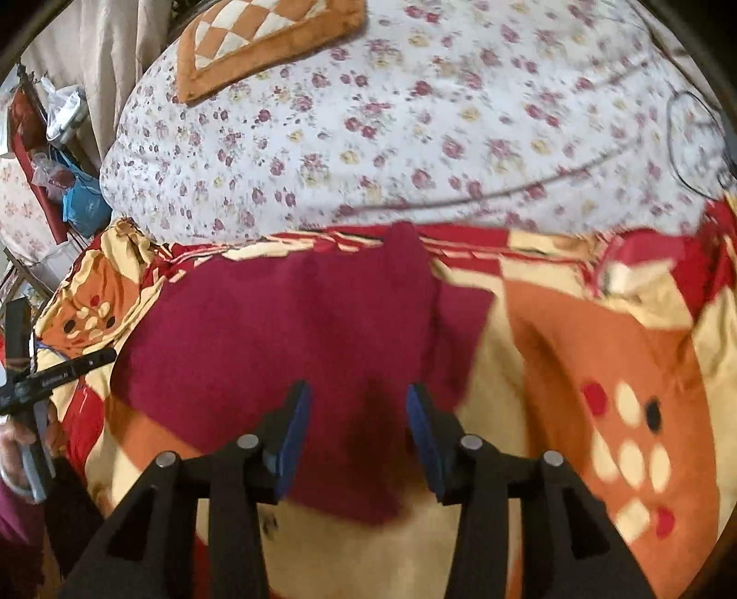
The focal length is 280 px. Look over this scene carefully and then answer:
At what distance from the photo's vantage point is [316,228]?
41.0 cm

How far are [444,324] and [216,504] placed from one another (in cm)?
19.2

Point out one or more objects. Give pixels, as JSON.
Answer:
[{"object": "checked cushion", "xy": [258, 42]}]

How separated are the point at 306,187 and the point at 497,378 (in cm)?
35.0

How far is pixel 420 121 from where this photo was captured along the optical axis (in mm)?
302

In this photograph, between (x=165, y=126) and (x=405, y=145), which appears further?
(x=165, y=126)

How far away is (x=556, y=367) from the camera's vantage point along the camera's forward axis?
0.177 metres

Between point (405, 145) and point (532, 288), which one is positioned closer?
point (532, 288)

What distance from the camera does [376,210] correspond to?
363mm

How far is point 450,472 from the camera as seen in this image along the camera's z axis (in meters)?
0.068

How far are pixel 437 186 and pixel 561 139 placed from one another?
0.192 m

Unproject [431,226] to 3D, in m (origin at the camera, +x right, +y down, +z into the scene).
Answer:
(0.098, -0.114, 0.345)

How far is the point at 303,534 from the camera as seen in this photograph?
149 mm

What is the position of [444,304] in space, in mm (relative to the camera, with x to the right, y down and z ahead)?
(71, -8, 220)

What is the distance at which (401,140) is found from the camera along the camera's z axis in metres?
0.316

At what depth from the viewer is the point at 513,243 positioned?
300 mm

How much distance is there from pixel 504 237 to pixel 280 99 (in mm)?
400

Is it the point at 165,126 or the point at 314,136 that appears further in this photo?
the point at 165,126
